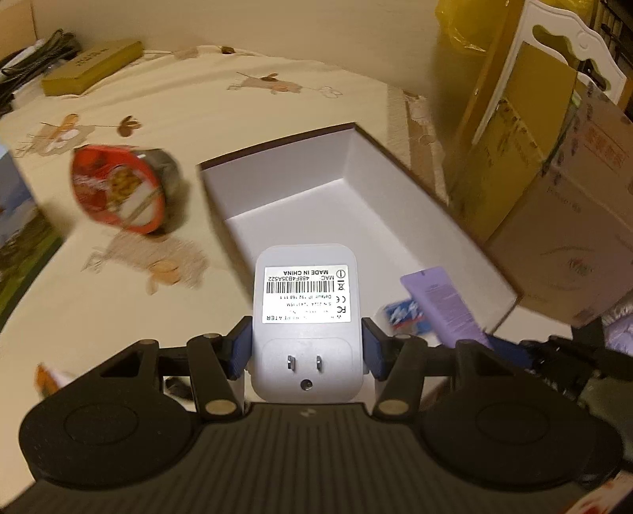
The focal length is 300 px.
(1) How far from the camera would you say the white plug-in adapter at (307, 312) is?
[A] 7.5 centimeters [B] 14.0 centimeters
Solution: B
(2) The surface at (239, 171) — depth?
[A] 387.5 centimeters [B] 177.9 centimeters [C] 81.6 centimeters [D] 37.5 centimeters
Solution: D
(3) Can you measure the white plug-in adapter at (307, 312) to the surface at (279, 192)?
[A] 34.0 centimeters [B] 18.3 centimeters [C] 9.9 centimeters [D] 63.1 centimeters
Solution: A
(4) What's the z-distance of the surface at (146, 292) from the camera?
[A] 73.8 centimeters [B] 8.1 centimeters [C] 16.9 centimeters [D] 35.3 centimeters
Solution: D
